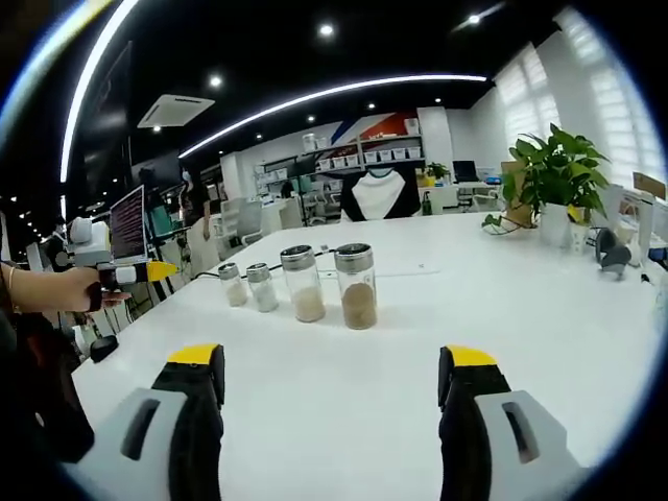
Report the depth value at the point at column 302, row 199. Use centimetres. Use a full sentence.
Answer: In camera coordinates, the point at column 302, row 199 has a depth of 395.0 centimetres.
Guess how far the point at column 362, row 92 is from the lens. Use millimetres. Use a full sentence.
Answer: The camera sees the point at column 362, row 92 at a depth of 3850 millimetres.
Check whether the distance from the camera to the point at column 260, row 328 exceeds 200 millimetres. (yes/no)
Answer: yes
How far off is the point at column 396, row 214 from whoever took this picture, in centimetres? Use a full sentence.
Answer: Seen from the camera, the point at column 396, row 214 lies at a depth of 108.0 centimetres.
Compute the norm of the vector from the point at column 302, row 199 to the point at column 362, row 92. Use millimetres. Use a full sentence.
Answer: The distance of the point at column 302, row 199 from the point at column 362, row 92 is about 2795 millimetres.
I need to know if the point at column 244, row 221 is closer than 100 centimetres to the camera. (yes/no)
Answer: no
